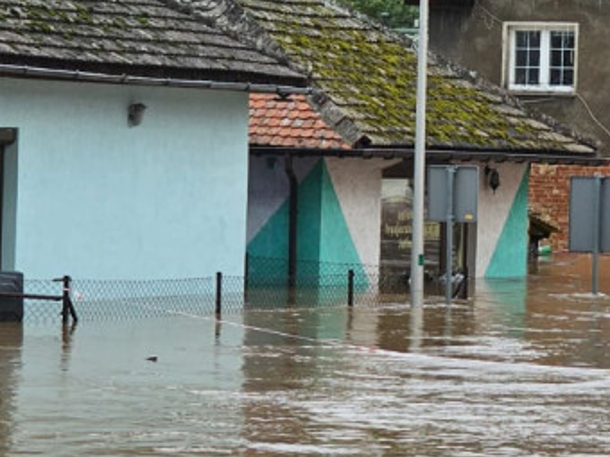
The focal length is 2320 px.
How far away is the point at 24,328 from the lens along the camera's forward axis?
2837cm

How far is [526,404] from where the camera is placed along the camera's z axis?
21322mm

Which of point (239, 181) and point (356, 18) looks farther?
point (356, 18)

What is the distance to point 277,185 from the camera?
3781 centimetres

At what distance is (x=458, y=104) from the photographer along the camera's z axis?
4139 centimetres

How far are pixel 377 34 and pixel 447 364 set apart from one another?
60.9 ft

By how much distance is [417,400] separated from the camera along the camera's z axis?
21357mm

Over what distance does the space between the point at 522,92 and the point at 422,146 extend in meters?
18.2

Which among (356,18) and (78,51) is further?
(356,18)

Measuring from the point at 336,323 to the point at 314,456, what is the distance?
1365 centimetres

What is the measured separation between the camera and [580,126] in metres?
51.8

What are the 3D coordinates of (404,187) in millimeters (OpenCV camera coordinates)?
(1694, -703, 39580)

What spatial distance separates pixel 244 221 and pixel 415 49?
10.7 m

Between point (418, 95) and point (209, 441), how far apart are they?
16.9 metres

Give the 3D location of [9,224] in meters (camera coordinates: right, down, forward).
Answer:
(-3.88, -0.05, 31.20)

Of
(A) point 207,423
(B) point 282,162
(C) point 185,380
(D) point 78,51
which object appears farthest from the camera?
(B) point 282,162

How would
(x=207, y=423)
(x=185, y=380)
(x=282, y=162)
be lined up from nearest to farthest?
1. (x=207, y=423)
2. (x=185, y=380)
3. (x=282, y=162)

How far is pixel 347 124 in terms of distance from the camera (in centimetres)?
3721

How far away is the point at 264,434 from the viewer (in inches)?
728

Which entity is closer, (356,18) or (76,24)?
(76,24)

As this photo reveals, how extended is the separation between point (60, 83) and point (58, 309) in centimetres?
310

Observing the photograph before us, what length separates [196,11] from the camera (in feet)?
117

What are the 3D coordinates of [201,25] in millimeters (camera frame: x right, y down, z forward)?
(-1543, -3046, 35066)
